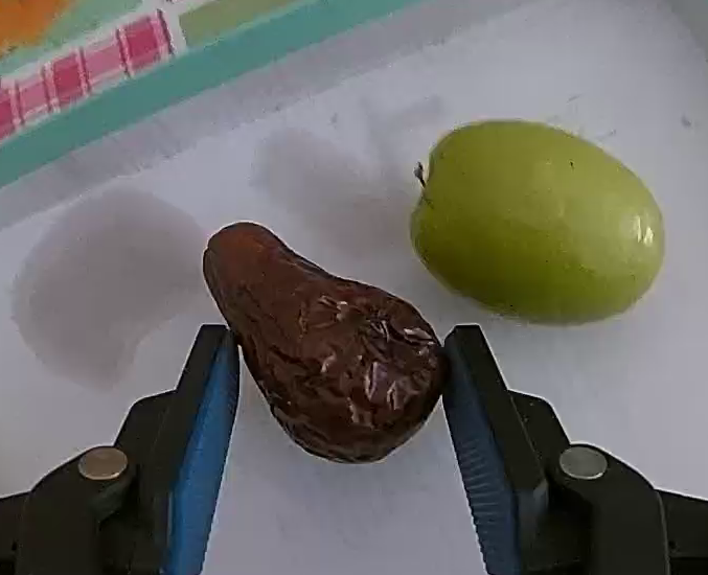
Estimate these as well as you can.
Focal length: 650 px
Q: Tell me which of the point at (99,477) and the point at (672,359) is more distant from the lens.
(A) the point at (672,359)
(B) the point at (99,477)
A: (A) the point at (672,359)
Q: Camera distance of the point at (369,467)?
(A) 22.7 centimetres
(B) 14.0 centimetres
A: (B) 14.0 centimetres
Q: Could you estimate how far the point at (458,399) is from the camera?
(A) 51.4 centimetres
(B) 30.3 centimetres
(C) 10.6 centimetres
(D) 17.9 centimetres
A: (C) 10.6 centimetres
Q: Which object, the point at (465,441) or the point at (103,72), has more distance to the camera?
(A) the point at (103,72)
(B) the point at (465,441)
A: (A) the point at (103,72)
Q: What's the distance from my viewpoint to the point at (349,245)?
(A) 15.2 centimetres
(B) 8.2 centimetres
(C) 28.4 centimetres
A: (A) 15.2 centimetres
